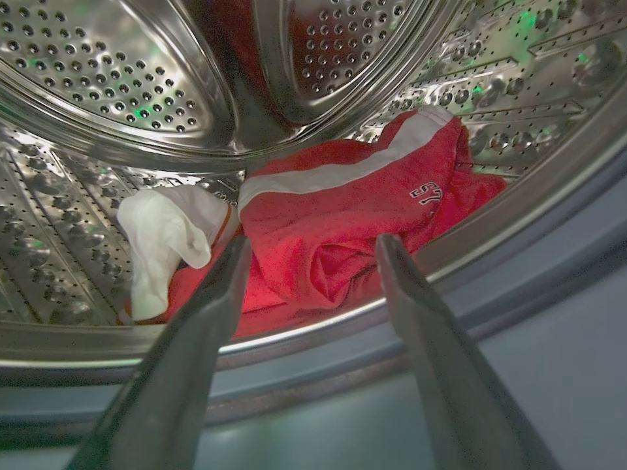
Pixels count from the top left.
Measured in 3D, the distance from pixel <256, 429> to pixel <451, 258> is 11.7 centimetres.
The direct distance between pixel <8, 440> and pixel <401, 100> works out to 39.3 centimetres.
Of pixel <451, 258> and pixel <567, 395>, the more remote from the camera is pixel <451, 258>.
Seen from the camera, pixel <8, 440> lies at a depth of 12.2 centimetres.
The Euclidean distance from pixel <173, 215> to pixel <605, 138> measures 21.1 centimetres.
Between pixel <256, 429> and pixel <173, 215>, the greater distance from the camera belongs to pixel <173, 215>.
